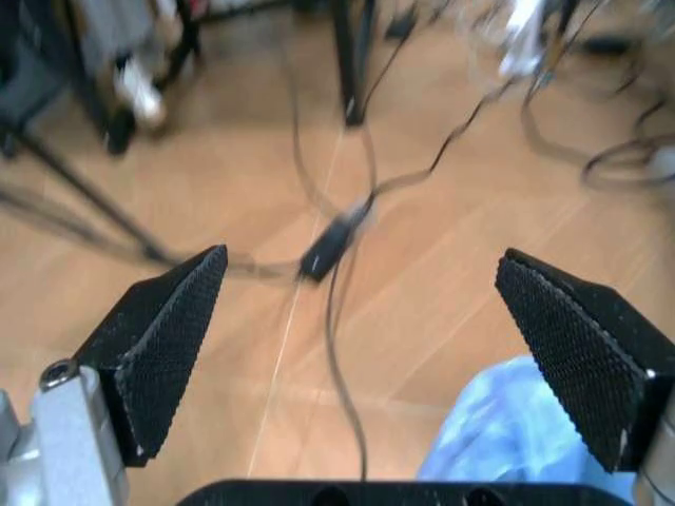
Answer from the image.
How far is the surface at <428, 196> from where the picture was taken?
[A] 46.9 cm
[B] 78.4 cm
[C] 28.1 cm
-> B
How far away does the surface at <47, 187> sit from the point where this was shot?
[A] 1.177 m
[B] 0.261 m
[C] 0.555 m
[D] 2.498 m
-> A
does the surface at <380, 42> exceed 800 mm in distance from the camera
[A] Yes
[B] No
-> A
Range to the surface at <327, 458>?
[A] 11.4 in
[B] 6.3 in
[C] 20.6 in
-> C
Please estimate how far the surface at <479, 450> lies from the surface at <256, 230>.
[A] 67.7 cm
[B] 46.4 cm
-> A
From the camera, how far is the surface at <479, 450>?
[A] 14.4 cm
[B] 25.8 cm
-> B
